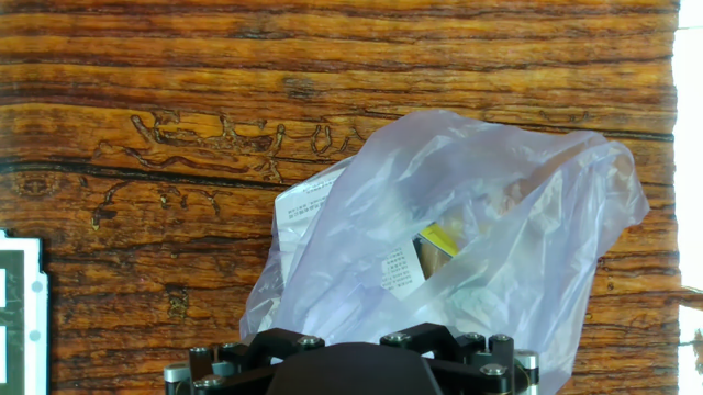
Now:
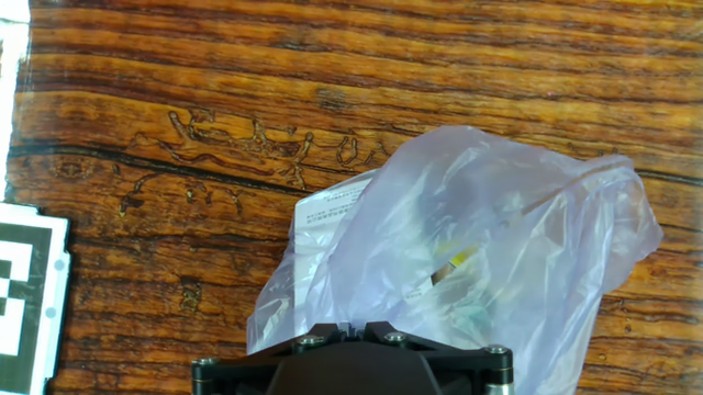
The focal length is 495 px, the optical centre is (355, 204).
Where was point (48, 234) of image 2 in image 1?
[21, 256]
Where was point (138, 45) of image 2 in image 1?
[90, 48]
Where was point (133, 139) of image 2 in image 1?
[97, 149]
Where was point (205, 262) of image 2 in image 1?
[189, 267]
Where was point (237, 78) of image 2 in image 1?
[199, 74]
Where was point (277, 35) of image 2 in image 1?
[235, 25]
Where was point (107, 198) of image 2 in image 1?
[77, 212]
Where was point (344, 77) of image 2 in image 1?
[310, 63]
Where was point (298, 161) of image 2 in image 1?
[272, 155]
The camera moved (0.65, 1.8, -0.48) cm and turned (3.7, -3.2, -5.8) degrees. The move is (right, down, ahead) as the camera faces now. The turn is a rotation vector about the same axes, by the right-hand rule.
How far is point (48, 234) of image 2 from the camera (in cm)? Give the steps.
Match in image 1: (21, 256)
Lens distortion: small
With the camera's turn undone = (21, 256) rotated by (-3.7, 3.2, 5.8) degrees = (53, 254)
Shift in y = 254 − 234 = 20 px
Pixels from centre = 254 − 204 = 50 px
Depth = (focal length × move down − pixels from centre × move ahead) / shift = (495 × 1.8 − 50 × (-0.48)) / 20 = (891 − (-24)) / 20 = 915 / 20 = 45.8 cm
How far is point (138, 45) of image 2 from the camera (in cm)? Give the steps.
Match in image 1: (90, 48)
Lens distortion: small
With the camera's turn undone = (90, 48) rotated by (-3.7, 3.2, 5.8) degrees = (144, 63)
Shift in y = 63 − 45 = 18 px
Pixels from centre = 63 − 204 = -141 px
Depth = (focal length × move down − pixels from centre × move ahead) / shift = (495 × 1.8 − (-141) × (-0.48)) / 18 = (891 − 67.68) / 18 = 823.32 / 18 = 45.7 cm
